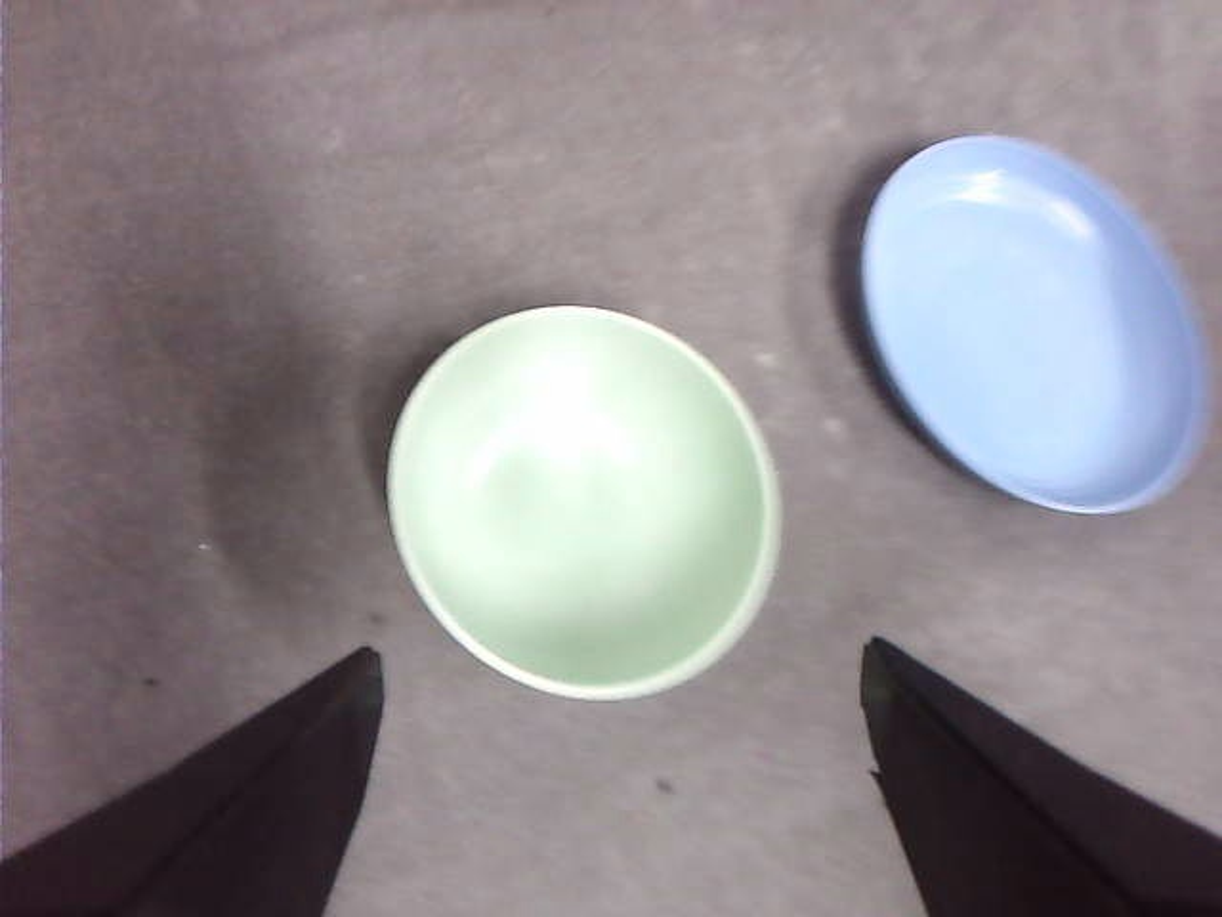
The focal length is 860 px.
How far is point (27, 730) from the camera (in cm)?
27.5
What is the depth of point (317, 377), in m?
0.335
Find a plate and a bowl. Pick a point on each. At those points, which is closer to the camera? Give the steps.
Plate: pixel (1032, 321), depth ≈ 45.0 cm
Bowl: pixel (581, 499), depth ≈ 34.4 cm
Comparison: 34.4 < 45.0
Answer: bowl
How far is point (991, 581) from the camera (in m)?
0.404
